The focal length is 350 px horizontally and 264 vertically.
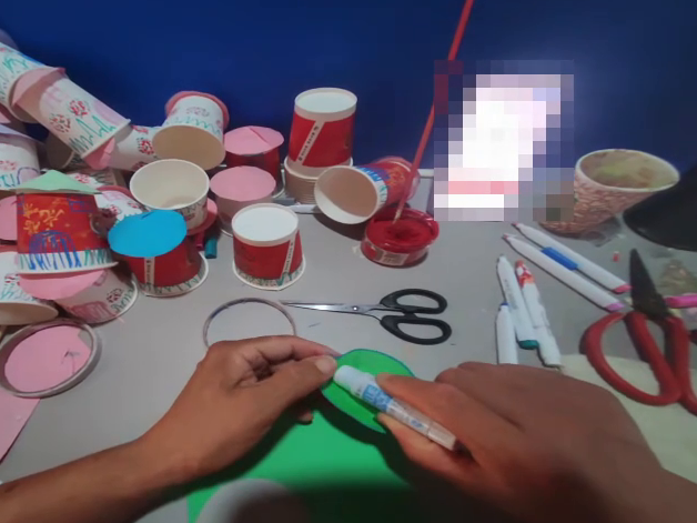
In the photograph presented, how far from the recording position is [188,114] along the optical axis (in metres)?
0.30

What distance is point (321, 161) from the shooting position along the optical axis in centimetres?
35.3

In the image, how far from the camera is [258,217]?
0.913ft

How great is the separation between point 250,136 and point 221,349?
0.900 feet

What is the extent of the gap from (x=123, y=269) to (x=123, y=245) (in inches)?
2.09

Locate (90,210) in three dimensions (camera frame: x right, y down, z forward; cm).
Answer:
(-19.6, -5.3, 23.6)

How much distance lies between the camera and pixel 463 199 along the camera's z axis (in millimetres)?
408

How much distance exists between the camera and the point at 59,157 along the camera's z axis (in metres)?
0.33

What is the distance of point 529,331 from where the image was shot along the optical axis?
328 mm

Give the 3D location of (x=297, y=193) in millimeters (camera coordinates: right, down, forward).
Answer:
(-58, -101, 398)

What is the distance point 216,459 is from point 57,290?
192 mm

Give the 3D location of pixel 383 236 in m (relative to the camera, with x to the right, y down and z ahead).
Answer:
(0.030, -0.031, 0.356)

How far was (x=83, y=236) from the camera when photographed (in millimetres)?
229

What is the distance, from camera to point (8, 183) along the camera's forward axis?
0.25m

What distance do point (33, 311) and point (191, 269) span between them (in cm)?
15.0

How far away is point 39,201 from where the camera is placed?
0.684ft
